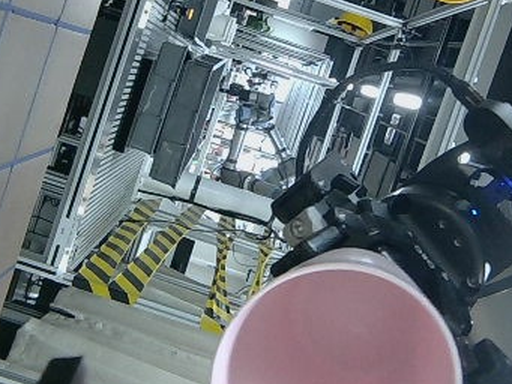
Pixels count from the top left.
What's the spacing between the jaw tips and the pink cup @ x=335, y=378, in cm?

roughly 11.0 cm

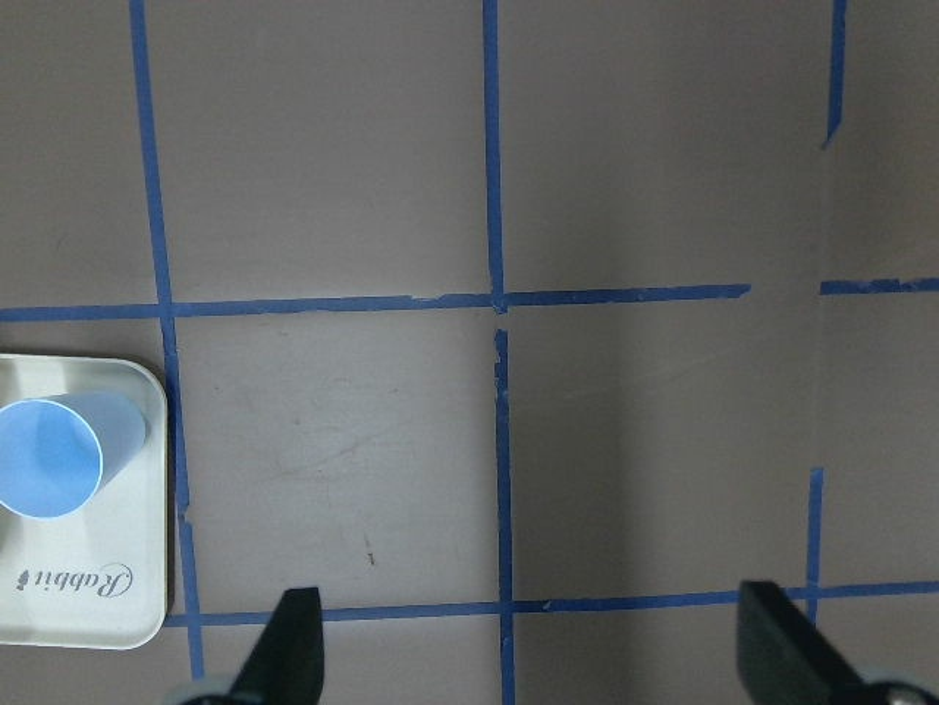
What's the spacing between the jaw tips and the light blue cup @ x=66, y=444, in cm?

roughly 44.8 cm

